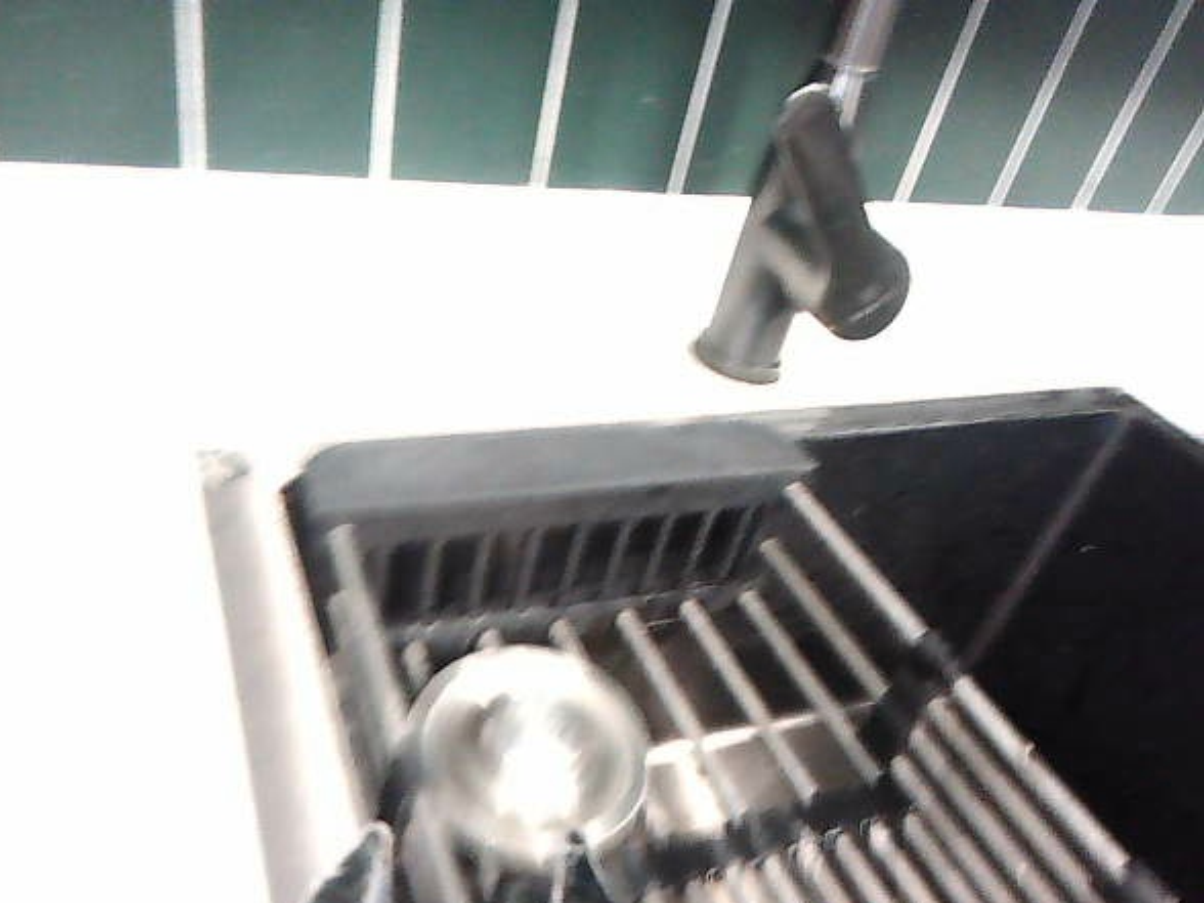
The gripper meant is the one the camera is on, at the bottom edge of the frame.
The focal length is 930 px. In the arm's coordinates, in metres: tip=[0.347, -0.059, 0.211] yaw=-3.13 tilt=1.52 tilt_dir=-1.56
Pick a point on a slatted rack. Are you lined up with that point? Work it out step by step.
Slatted rack: at (752, 697)
Spot straight below the gripper: below the image
Gap right in the image ≈ 0.105 m
Gap up in the image ≈ 0.218 m
Image right, in the arm's axes = (cos(yaw), sin(yaw)) = (cos(-3.13), sin(-3.13)) = (-1.000, -0.012)
Image up, in the arm's axes = (-sin(yaw), cos(yaw)) = (0.012, -1.000)
Move = gap right × image right + gap up × image up = 0.105 × (-1.000, -0.012) + 0.218 × (0.012, -1.000) = (-0.102, -0.219) m
New position = tip + move = (0.347, -0.059) + (-0.102, -0.219) = (0.245, -0.278) m
Distance to move = √((-0.102)² + (-0.219)²) = 0.242 m
Lined up (within 0.02 m)? 0.242 ≥ 0.02, so no
